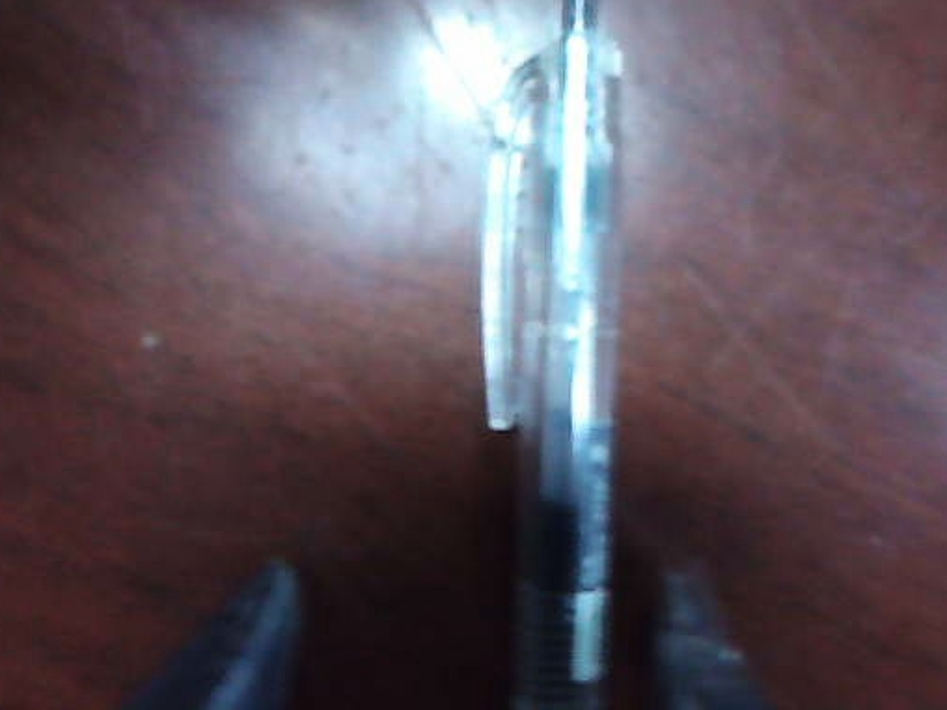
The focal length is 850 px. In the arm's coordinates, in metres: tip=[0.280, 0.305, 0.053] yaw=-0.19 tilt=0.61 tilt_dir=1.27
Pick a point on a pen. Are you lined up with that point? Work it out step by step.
Pen: pixel (567, 356)
Spot straight below the gripper: (472, 561)
Offset right in the picture: about 0.010 m
Offset up in the picture: about 0.026 m
Picture right, in the arm's axes = (cos(yaw), sin(yaw)) = (cos(-0.19), sin(-0.19)) = (0.982, -0.189)
Picture up, in the arm's axes = (-sin(yaw), cos(yaw)) = (0.189, 0.982)
Move = offset right * picture right + offset up * picture up = 0.010 * (0.982, -0.189) + 0.026 * (0.189, 0.982) = (0.015, 0.024) m
Target = tip + move = (0.280, 0.305) + (0.015, 0.024) = (0.295, 0.329) m
Length of the move = sqrt(0.015^2 + 0.024^2) = 0.028 m
Lined up (within 0.02 m)? 0.028 >= 0.02, so no
